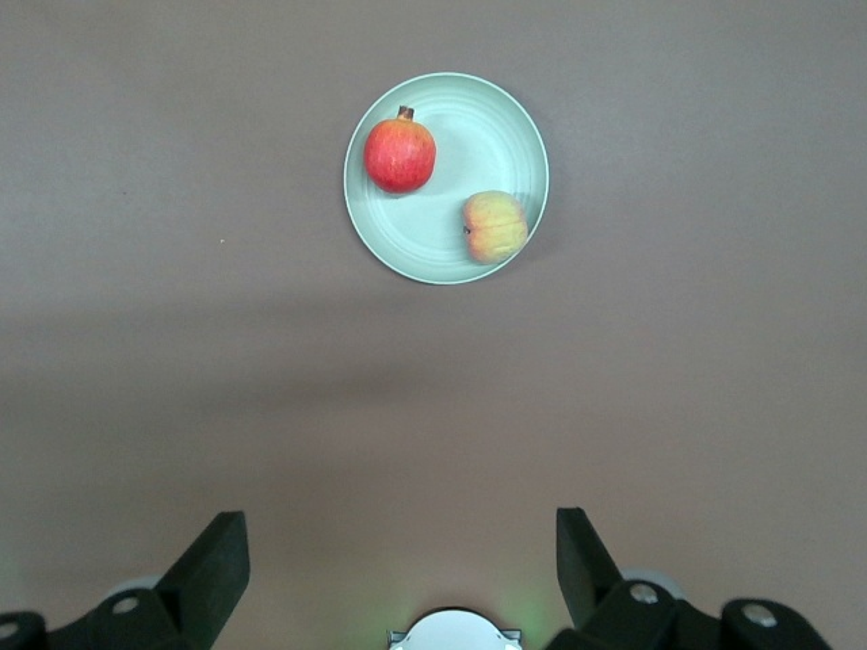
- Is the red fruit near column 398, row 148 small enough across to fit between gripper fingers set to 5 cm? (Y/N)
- N.
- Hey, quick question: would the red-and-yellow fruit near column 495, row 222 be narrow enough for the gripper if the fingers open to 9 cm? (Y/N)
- Y.
